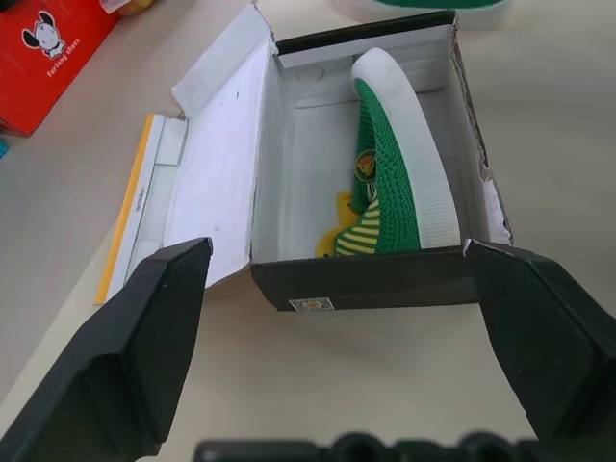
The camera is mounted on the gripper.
Operator: please estimate depth for the point at 90,45
(in centimetres) Round it.
Robot: 42
Operator: please estimate depth for the point at 380,116
(in centimetres) Round it.
Robot: 22
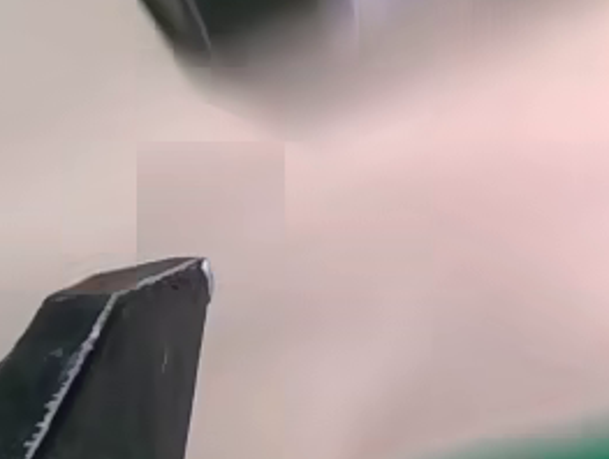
Operator: please estimate depth for the point at 77,360
(in centimetres) Round it.
Robot: 7
Operator: please estimate depth for the point at 70,413
(in centimetres) Round it.
Robot: 7
